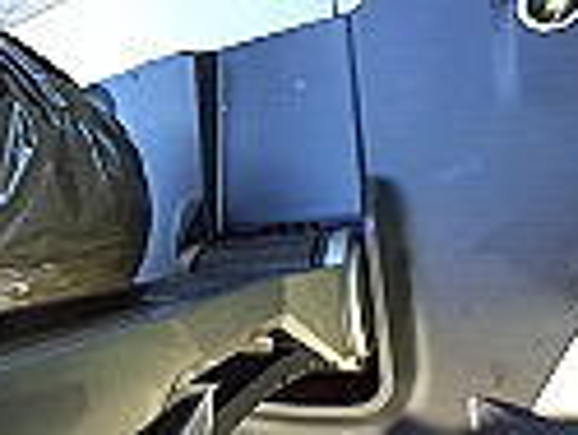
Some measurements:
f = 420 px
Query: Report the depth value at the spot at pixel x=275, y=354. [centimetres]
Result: ~30.5 cm
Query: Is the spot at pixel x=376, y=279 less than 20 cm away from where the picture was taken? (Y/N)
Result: N
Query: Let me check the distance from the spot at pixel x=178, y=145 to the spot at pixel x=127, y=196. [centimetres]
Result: ~23.4 cm
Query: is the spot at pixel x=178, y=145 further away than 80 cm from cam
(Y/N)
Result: N
